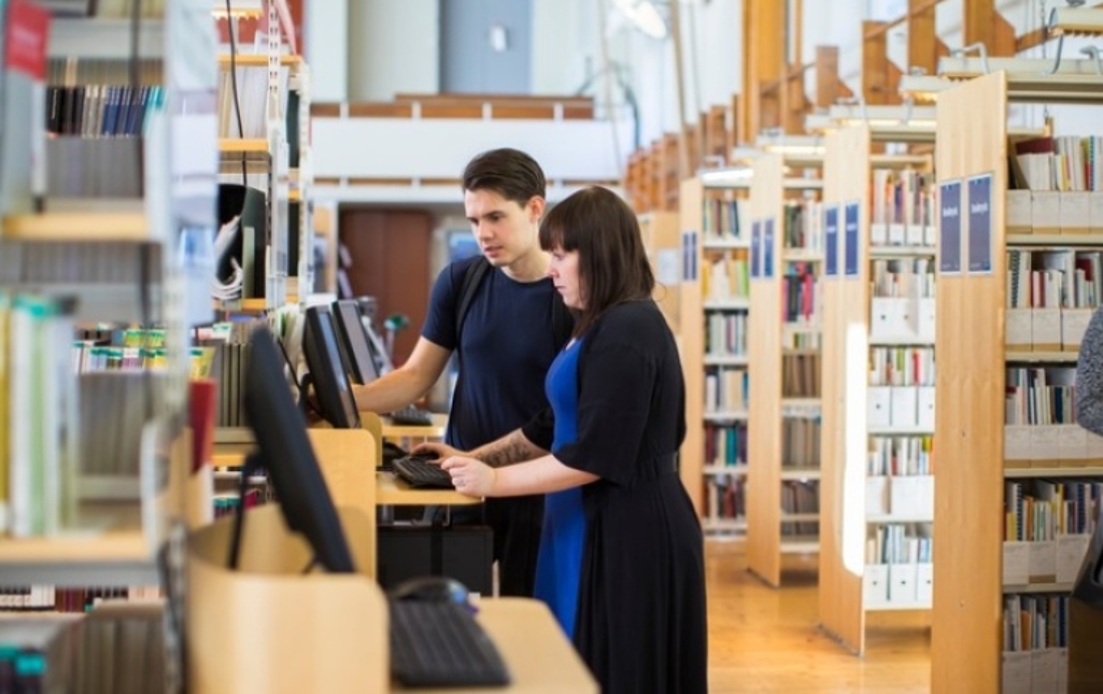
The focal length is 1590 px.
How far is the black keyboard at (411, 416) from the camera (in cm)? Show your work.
Endpoints: (390, 415), (431, 418)
Actual span ≈ 16.2 cm
Span in pixels = √((431 - 390)² + (418 - 415)²) = 41 px
Depth = focal length × actual span / span in pixels = 1590 × 16.2 / 41 = 628.2 cm
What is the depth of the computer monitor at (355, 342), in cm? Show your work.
Endpoints: (342, 299), (367, 384)
Actual span ≈ 27.0 cm
Span in pixels = √((367 - 342)² + (384 - 299)²) = 89 px
Depth = focal length × actual span / span in pixels = 1590 × 27.0 / 89 = 482.4 cm
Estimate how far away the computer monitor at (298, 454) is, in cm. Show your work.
Endpoints: (250, 336), (333, 573)
Actual span ≈ 34.6 cm
Span in pixels = √((333 - 250)² + (573 - 336)²) = 251 px
Depth = focal length × actual span / span in pixels = 1590 × 34.6 / 251 = 219.2 cm
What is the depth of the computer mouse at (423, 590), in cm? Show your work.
Endpoints: (389, 589), (468, 596)
Actual span ≈ 12.2 cm
Span in pixels = √((468 - 389)² + (596 - 589)²) = 79 px
Depth = focal length × actual span / span in pixels = 1590 × 12.2 / 79 = 245.5 cm
